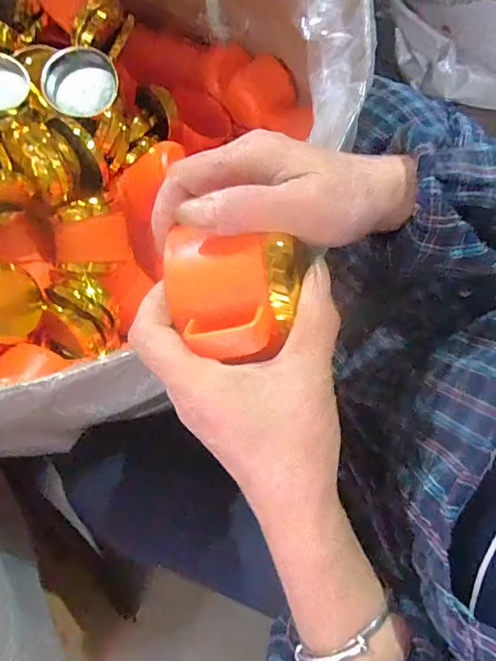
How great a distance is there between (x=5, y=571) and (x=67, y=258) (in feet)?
1.132

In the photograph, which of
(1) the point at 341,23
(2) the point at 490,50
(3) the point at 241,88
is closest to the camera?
(1) the point at 341,23

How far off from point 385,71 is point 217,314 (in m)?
0.942

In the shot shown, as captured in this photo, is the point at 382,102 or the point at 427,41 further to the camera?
the point at 427,41

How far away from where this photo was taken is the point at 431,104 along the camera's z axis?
0.456 metres

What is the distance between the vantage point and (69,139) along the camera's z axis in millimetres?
528

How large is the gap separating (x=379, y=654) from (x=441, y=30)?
40.64 inches

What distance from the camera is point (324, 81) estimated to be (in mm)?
400

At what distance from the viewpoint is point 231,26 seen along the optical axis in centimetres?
64.0

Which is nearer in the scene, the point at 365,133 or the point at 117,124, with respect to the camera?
the point at 365,133

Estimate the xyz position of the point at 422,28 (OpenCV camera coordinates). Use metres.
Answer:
(0.346, -0.598, 0.866)

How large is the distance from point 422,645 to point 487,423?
4.52 inches

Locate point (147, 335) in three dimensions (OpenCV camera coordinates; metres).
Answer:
(-0.048, 0.002, 0.211)

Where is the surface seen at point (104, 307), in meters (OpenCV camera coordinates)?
(-0.167, -0.026, 0.519)

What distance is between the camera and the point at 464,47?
86.5 centimetres

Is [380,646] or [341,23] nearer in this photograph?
[380,646]

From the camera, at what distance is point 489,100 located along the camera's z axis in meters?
0.946

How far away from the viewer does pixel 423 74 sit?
3.026ft

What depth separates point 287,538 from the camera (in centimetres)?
21.1

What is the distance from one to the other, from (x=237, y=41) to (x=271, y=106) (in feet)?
0.567

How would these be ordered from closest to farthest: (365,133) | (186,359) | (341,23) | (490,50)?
1. (186,359)
2. (341,23)
3. (365,133)
4. (490,50)

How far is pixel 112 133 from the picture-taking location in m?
0.549
